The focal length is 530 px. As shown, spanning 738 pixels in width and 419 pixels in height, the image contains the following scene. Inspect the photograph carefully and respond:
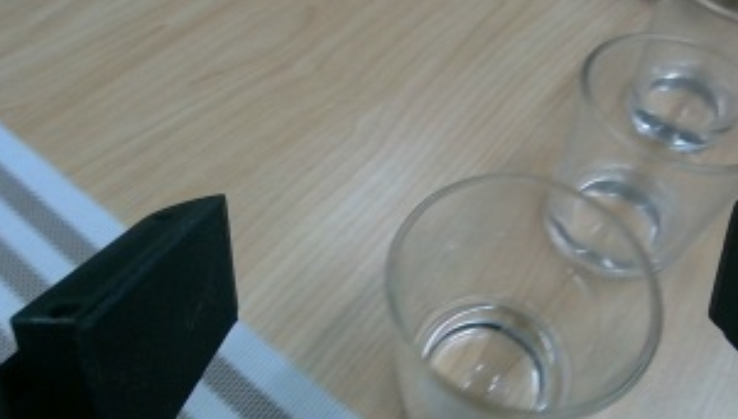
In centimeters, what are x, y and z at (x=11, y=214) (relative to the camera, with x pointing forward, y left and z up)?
(26.6, 16.6, -0.2)

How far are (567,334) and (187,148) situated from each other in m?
0.21

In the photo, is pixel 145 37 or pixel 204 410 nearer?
pixel 204 410

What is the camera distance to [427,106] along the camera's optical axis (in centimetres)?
30.1

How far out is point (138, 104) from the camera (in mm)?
310

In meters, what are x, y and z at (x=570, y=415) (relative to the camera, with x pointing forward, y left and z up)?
(0.121, -0.047, -0.048)

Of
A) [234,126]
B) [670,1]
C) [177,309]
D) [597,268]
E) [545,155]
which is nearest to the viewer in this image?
[177,309]

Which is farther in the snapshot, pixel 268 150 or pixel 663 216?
pixel 268 150

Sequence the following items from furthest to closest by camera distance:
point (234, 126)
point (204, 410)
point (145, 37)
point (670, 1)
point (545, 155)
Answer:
point (145, 37), point (234, 126), point (545, 155), point (670, 1), point (204, 410)

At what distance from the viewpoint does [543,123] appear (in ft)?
0.95

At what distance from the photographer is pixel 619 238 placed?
0.491ft

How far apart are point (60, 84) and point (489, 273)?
0.894 feet

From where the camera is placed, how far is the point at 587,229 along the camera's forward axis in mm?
159

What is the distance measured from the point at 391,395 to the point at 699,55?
18.3cm

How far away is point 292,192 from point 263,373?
91 millimetres

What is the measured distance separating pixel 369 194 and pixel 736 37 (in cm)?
18.1

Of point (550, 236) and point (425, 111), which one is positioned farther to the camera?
point (425, 111)

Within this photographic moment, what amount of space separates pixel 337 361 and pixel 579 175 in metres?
0.12

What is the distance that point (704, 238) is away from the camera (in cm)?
24.1

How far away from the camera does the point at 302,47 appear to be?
335mm

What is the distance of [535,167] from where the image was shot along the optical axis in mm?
271

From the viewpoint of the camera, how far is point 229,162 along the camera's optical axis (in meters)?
0.28

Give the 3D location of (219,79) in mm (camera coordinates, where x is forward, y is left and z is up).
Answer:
(320, 86, 76)
